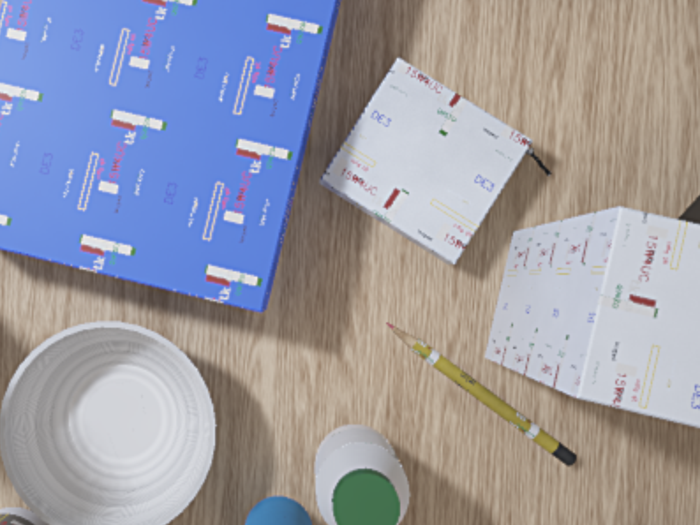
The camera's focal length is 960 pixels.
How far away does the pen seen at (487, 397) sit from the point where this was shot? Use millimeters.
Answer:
522 millimeters
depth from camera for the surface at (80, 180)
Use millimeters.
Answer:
463 millimeters
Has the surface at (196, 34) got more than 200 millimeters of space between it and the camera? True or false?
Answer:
True
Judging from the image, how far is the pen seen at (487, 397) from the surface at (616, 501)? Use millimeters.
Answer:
90 millimeters
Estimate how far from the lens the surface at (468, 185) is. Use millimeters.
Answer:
506 millimeters
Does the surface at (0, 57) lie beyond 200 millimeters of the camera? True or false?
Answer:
True
